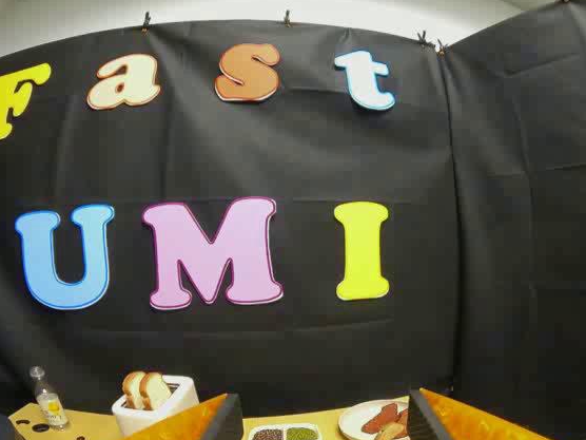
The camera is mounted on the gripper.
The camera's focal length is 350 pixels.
Between the spot at pixel x=448, y=26 and the spot at pixel x=513, y=90, what's closest to the camera?
the spot at pixel x=513, y=90
quick check: the spot at pixel x=453, y=358 or the spot at pixel x=120, y=210 closer to cam?
the spot at pixel x=120, y=210
The spot at pixel x=96, y=110: more than 17 in from the lens or not? (yes/no)
yes
what is distance of the spot at pixel x=328, y=271 to the camera
36.0 in
